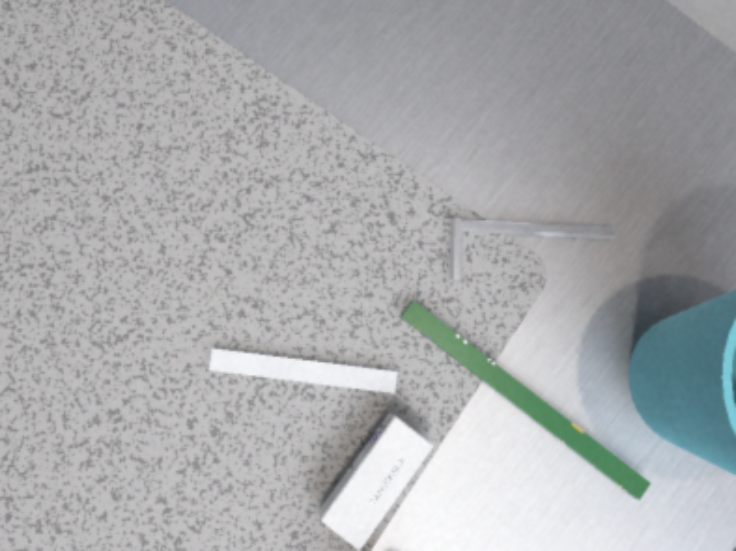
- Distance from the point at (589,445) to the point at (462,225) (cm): 11.1
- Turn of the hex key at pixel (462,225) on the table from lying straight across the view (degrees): 2
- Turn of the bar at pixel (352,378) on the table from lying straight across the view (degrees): 6
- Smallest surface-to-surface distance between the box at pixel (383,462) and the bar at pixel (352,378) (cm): 0.9
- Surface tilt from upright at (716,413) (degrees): 7
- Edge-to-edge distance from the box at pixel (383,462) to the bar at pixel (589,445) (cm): 3.7
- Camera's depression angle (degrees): 82
